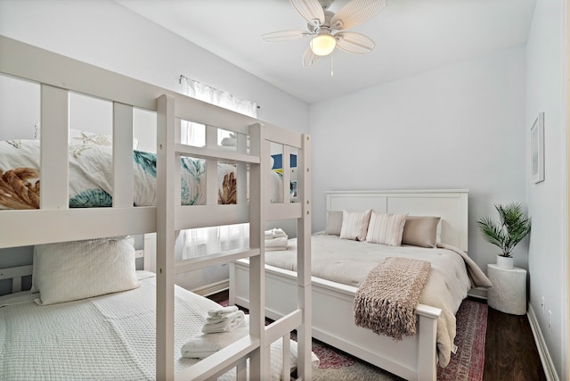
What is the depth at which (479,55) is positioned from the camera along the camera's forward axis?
2.99 meters

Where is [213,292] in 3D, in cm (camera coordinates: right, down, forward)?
(-81, 115, 295)

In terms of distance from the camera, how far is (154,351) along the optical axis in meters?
1.19

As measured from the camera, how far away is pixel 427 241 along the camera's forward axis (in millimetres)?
2809

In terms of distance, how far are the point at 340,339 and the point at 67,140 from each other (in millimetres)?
1910

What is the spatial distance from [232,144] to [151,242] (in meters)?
1.51

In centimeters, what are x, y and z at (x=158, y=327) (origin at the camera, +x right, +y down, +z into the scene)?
(-35, 38, 72)

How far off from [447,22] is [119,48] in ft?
9.60

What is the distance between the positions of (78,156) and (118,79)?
255 mm

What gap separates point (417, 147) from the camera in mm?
3465

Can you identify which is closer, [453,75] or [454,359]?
[454,359]

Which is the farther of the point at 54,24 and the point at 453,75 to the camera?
the point at 453,75

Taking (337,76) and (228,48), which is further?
(337,76)

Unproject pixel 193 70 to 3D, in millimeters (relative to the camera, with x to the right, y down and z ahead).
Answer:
(-970, -1268, 2762)

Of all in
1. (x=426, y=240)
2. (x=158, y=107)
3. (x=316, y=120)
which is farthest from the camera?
(x=316, y=120)

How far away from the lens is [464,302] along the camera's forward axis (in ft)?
9.21

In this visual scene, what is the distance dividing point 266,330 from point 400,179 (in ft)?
10.3

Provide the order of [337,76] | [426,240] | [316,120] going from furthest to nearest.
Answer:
[316,120] → [337,76] → [426,240]

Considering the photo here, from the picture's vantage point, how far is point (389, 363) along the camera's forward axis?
1.61 m

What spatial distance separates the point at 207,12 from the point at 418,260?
2757mm

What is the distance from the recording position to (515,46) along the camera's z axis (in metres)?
2.80

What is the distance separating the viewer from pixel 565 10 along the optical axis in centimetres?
134

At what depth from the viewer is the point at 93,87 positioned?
2.10 feet
